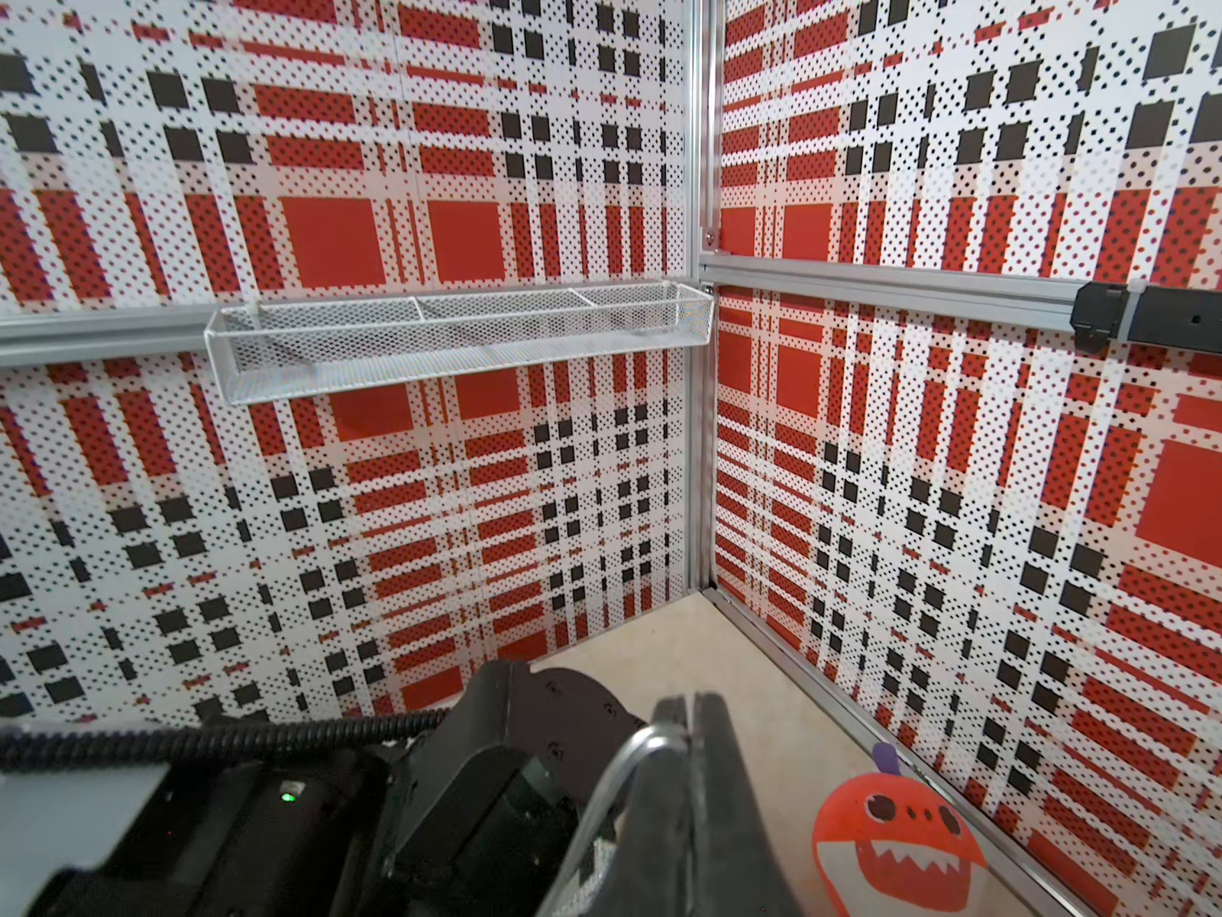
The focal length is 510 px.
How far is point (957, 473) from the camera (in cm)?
47.1
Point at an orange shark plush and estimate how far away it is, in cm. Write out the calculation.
Position in the image: (901, 864)
Edges: (813, 845), (977, 845)
Size in pixels = 977 − 813 = 164 px
Real size ≈ 12.6 cm
Depth = focal length × real size / size in pixels = 510 × 12.6 / 164 = 39.2 cm
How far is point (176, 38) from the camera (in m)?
0.383
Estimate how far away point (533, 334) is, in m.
0.515
